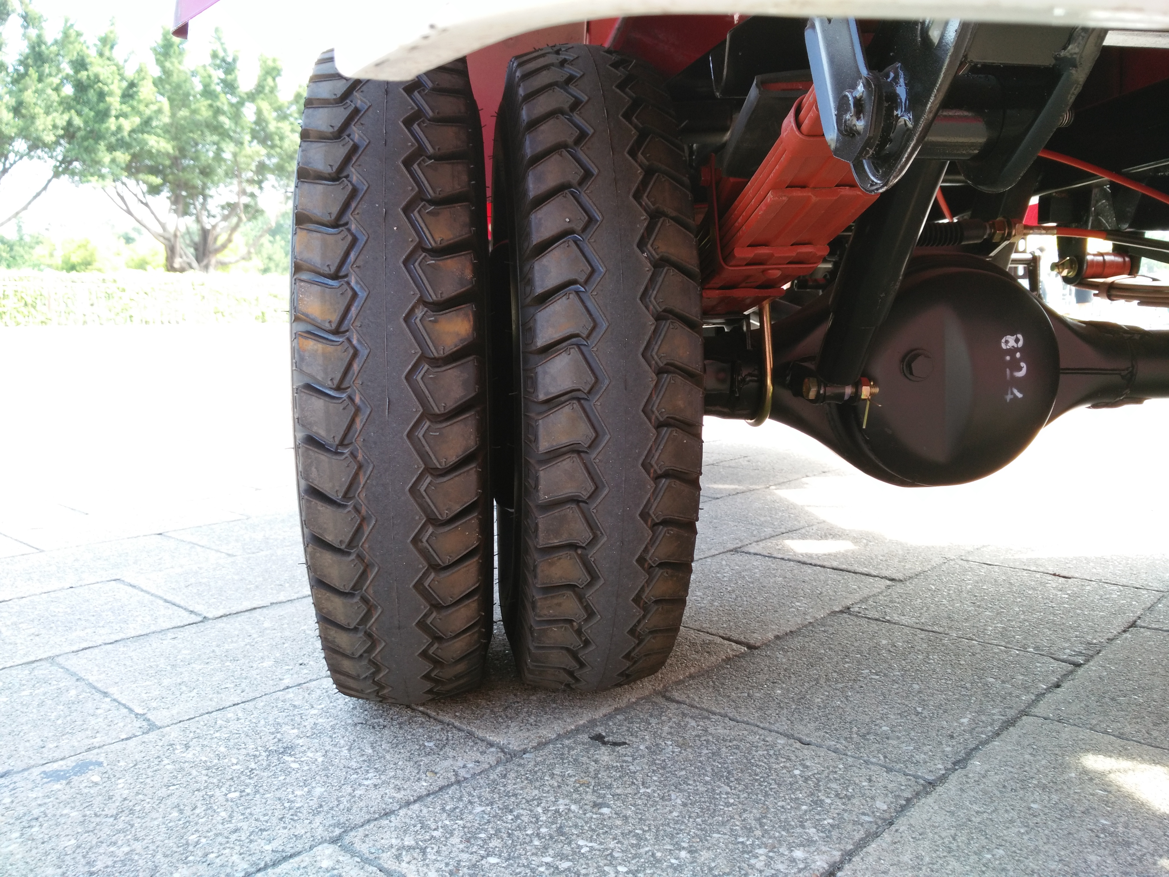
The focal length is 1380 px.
[INFO] point <665, 429> distance to camera: 1.28 m
[INFO] the metal linkage rod near <874, 271> z-depth: 1.43 m
[INFO] camera-nearest of the black rubber tire near <395, 380> and the paving stone near <878, 689>: the black rubber tire
